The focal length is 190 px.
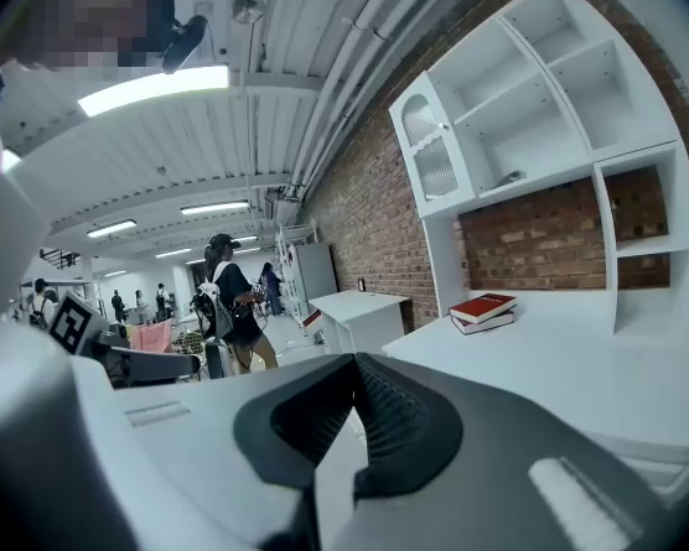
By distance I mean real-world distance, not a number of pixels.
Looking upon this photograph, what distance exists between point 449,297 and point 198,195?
379.5cm

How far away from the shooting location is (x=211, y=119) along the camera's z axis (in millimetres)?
1428

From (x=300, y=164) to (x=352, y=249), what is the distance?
1.354 metres

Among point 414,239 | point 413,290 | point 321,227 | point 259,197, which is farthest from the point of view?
point 259,197

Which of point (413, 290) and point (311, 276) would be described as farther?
point (311, 276)

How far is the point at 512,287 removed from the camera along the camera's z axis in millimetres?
738

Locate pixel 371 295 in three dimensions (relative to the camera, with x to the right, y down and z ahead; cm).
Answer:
(27.2, 20.5, 190.1)

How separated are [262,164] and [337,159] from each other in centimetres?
138.4

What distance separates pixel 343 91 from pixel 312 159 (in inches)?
41.79

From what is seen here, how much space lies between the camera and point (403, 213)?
53.31 inches

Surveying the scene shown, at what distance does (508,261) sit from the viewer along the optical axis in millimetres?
733

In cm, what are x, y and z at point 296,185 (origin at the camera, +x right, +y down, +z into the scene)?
(-83.0, -153.6, 295.4)

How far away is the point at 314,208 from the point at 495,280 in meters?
3.148

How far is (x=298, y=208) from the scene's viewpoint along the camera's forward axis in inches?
160.30

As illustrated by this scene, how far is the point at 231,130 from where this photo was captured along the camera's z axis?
172.3 cm

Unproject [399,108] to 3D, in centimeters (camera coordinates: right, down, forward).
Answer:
(27.2, -85.1, 72.3)

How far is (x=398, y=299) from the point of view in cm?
151.2

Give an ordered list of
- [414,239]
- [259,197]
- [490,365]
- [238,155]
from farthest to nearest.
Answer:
[259,197] → [238,155] → [414,239] → [490,365]

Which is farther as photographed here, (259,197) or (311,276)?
(259,197)

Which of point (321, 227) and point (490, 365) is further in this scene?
point (321, 227)

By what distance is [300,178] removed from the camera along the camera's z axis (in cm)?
286.4

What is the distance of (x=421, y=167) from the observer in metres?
0.740

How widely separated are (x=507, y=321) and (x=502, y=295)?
153mm
